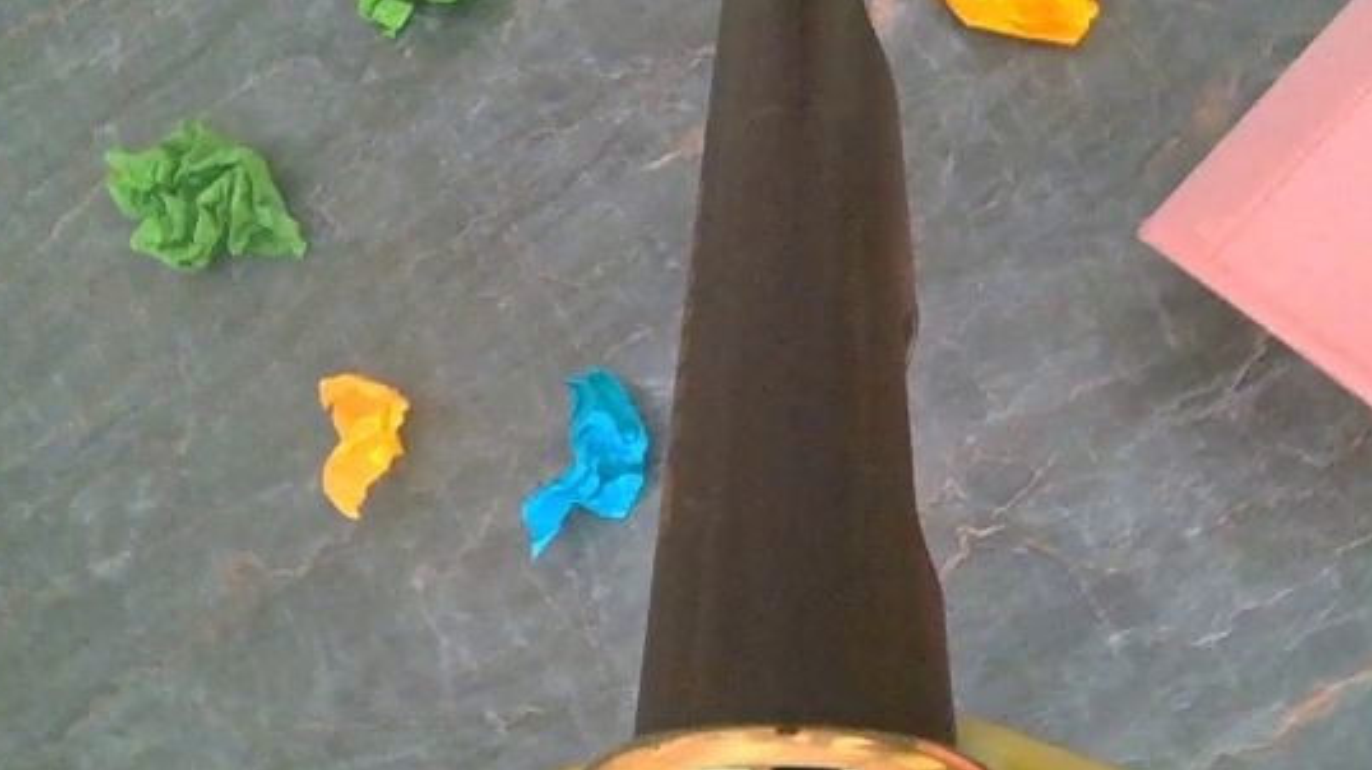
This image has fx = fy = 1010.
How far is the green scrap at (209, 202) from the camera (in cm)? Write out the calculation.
Actual size ~ 5.5 cm
Edges: (134, 233), (268, 178)
Apparent size = sqrt((268 - 134)**2 + (233 - 178)**2) = 145 px
Depth = focal length * actual size / apparent size = 1010 * 5.5 / 145 = 38.3 cm
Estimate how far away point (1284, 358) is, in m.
0.296
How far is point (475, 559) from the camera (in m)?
0.354
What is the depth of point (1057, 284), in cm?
31.5
